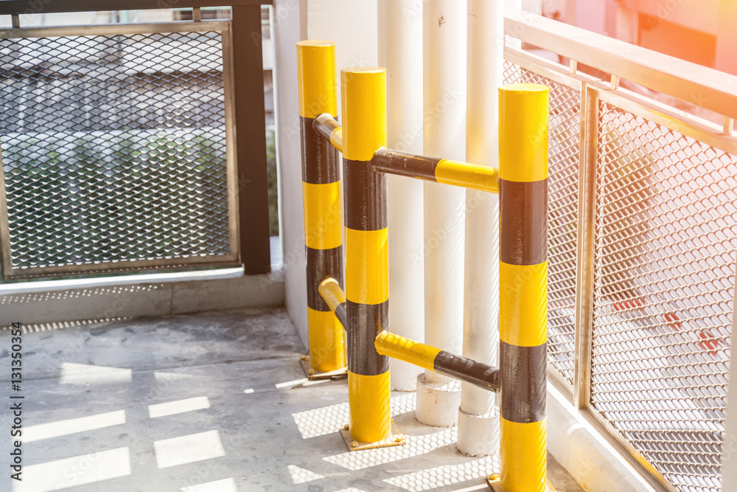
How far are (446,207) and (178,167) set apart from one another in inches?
65.3

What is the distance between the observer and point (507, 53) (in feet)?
8.88

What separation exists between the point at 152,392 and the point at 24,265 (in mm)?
1192

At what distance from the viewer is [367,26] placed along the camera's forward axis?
2990mm

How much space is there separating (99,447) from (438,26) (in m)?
1.68

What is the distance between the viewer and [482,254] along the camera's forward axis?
7.81 feet

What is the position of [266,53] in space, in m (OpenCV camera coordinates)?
(-1.16, -2.19, 9.52)

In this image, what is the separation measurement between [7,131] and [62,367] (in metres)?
1.12

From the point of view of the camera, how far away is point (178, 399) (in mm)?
2994

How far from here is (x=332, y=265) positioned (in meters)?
2.98

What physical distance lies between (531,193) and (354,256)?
0.64 metres

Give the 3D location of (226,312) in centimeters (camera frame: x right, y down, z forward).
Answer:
(-66, 31, 388)

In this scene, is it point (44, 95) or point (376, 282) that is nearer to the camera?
point (376, 282)

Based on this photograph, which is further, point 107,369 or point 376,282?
point 107,369

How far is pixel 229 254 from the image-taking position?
13.0ft

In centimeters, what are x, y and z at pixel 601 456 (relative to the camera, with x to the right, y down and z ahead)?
(63, 57, 227)

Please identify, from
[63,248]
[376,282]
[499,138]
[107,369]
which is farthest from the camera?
[63,248]

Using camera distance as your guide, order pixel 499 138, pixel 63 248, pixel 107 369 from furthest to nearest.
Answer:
pixel 63 248, pixel 107 369, pixel 499 138

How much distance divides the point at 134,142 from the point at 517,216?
2.29 metres

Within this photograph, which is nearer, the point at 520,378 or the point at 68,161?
the point at 520,378

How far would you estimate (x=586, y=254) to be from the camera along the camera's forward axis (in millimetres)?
2332

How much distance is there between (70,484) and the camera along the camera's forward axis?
2451 millimetres

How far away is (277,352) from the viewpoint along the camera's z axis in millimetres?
3408
